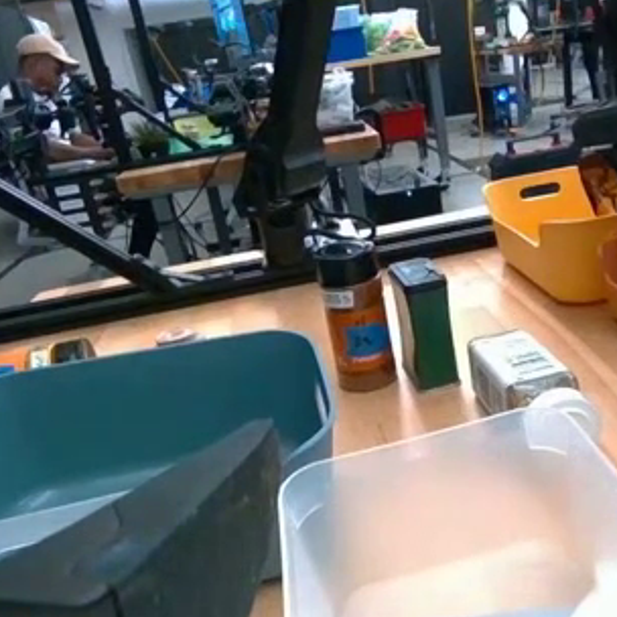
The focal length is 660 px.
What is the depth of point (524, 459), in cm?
29.6
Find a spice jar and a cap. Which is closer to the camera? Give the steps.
Spice jar: pixel (344, 256), depth ~ 45.5 cm
Cap: pixel (45, 45), depth ~ 242.0 cm
Comparison: 45.5 < 242.0
Answer: spice jar
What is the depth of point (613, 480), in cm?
24.9
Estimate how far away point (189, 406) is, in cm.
40.9
